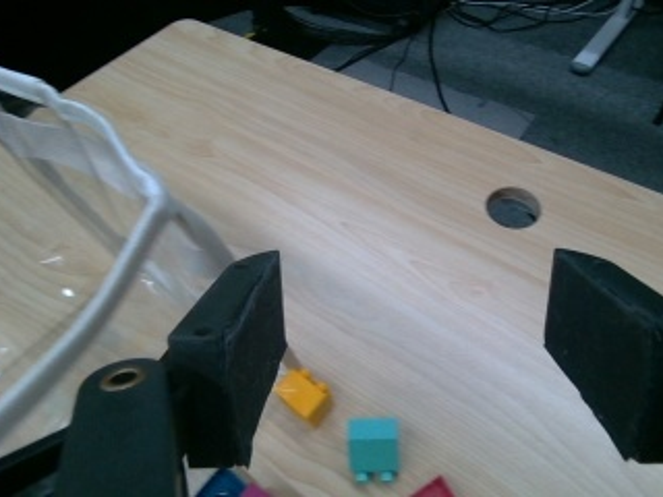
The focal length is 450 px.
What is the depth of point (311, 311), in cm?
36.5
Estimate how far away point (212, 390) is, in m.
0.07
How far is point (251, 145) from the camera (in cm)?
48.1
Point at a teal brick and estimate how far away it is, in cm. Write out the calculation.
Location: (371, 446)
Endpoints: (349, 451), (398, 451)
Apparent span = 398 − 349 = 49 px
Actual span ≈ 3.1 cm
Depth = focal length × actual span ÷ apparent span = 450 × 3.1 ÷ 49 = 28.5 cm
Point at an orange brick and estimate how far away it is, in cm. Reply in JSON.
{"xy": [303, 396], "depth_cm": 29.4}
